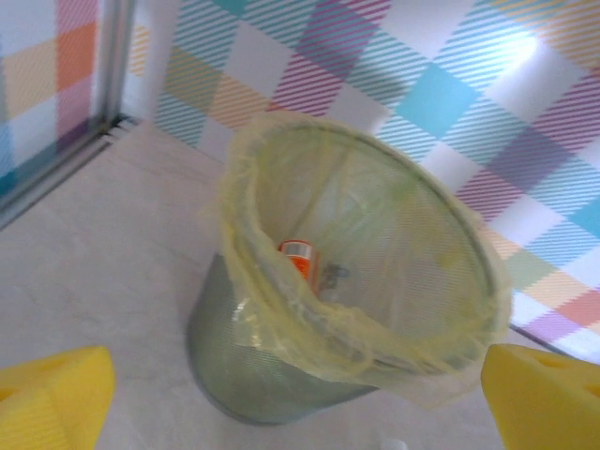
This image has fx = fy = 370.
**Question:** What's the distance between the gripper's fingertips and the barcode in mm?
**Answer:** 398 millimeters

